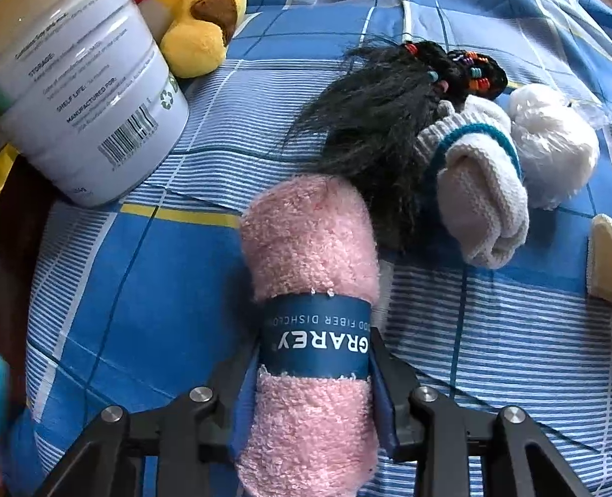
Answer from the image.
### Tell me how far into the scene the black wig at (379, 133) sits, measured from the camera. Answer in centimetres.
around 11.3 centimetres

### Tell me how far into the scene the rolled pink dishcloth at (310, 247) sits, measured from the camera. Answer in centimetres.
around 10.0 centimetres

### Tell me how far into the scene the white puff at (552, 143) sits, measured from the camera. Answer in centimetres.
around 10.5 centimetres

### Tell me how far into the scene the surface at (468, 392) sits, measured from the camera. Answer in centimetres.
around 10.0 centimetres

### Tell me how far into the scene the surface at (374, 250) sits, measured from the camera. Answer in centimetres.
around 11.0 centimetres

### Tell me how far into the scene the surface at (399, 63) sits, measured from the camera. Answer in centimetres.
around 13.0 centimetres

